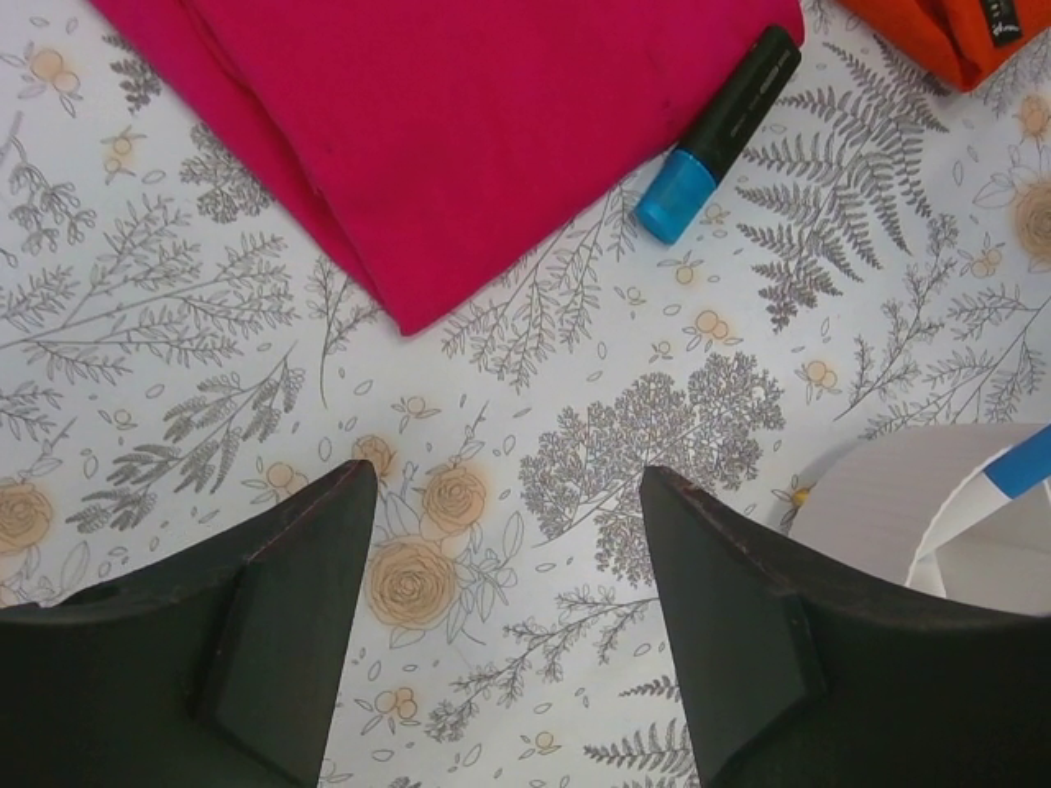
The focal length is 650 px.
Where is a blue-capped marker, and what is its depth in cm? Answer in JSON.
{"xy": [718, 114], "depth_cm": 28.1}
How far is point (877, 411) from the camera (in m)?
0.311
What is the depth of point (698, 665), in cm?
10.6
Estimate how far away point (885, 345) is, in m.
0.312
